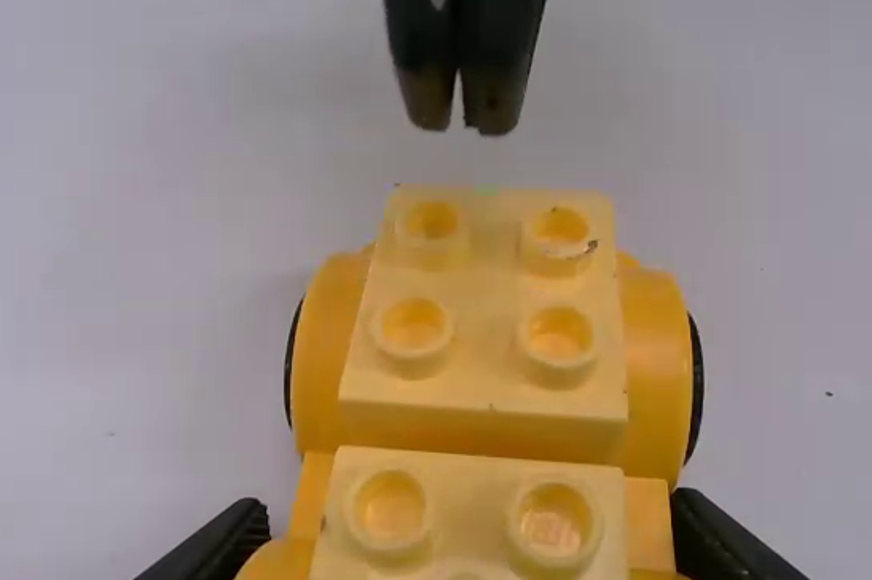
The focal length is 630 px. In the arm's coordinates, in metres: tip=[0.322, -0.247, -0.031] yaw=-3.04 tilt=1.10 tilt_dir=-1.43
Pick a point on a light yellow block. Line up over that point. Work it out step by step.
Light yellow block: at (464, 568)
Going straight down, the gripper lands at: (464, 529)
Offset right in the image ≈ 0.003 m
Offset up in the image ≈ -0.013 m
Image right, in the arm's axes = (cos(yaw), sin(yaw)) = (cos(-3.04), sin(-3.04)) = (-0.995, -0.101)
Image up, in the arm's axes = (-sin(yaw), cos(yaw)) = (0.101, -0.995)
Move = offset right · image right + offset up · image up = 0.003 · (-0.995, -0.101) + (-0.013) · (0.101, -0.995) = (-0.004, 0.013) m
New position = tip + move = (0.322, -0.247) + (-0.004, 0.013) = (0.318, -0.234) m
Length of the move = √((-0.004)² + 0.013²) = 0.014 m
Lined up to begin with (within 0.02 m)? 0.014 < 0.02, so yes
